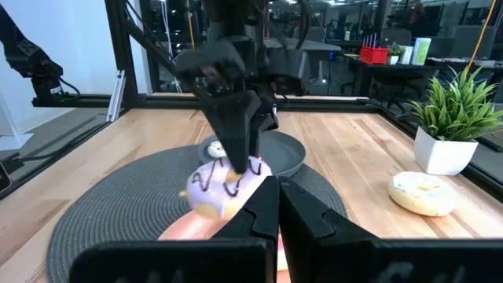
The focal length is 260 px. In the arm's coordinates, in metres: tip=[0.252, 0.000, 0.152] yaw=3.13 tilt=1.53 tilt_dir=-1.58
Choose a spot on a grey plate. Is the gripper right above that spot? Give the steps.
Grey plate: at (281, 152)
Spot straight below the gripper: below the picture
Gap right in the picture ≈ 0.042 m
Gap up in the picture ≈ 0.357 m
Picture right, in the arm's axes = (cos(yaw), sin(yaw)) = (cos(3.13), sin(3.13)) = (-1.000, 0.012)
Picture up, in the arm's axes = (-sin(yaw), cos(yaw)) = (-0.012, -1.000)
Move = gap right × picture right + gap up × picture up = 0.042 × (-1.000, 0.012) + 0.357 × (-0.012, -1.000) = (-0.046, -0.356) m
Target = tip + move = (0.252, 0.000) + (-0.046, -0.356) = (0.206, -0.356) m
Length of the move = √((-0.046)² + (-0.356)²) = 0.359 m
Lined up (within 0.02 m)? 0.359 ≥ 0.02, so no
